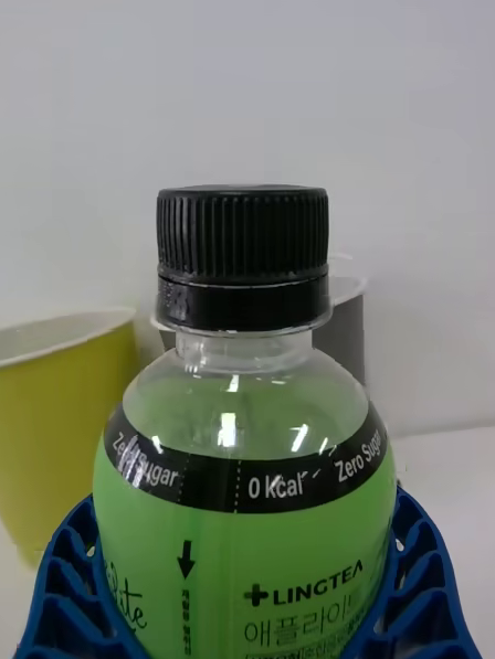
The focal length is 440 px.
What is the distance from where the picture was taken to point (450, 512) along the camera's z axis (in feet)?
1.318

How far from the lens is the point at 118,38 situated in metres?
0.405

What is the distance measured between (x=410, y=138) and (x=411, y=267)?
134 millimetres

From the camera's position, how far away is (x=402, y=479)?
0.457m

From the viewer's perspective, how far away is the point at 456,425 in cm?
53.8

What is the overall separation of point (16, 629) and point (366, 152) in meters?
0.539

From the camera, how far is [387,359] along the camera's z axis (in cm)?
52.1

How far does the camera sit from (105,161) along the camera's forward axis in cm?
44.6

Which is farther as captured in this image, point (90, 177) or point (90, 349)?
point (90, 177)

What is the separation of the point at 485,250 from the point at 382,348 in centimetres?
15.5

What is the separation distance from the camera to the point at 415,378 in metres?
0.529

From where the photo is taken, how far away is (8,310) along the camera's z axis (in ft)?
1.626

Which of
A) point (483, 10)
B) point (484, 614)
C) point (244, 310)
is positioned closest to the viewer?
point (244, 310)

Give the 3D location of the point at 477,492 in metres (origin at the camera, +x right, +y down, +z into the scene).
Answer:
(0.225, 0.160, 0.421)

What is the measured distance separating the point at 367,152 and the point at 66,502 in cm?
44.9

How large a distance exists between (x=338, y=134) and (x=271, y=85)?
0.266ft

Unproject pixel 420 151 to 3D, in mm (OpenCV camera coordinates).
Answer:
(176, -182, 440)

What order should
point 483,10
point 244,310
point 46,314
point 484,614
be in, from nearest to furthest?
1. point 244,310
2. point 484,614
3. point 483,10
4. point 46,314

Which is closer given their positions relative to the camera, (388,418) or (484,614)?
(484,614)

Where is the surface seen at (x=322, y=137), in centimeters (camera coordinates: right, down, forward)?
(7.5, -19.4, 43.6)

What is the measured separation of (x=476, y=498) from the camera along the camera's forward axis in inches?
16.26

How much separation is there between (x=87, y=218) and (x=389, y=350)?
37.5cm
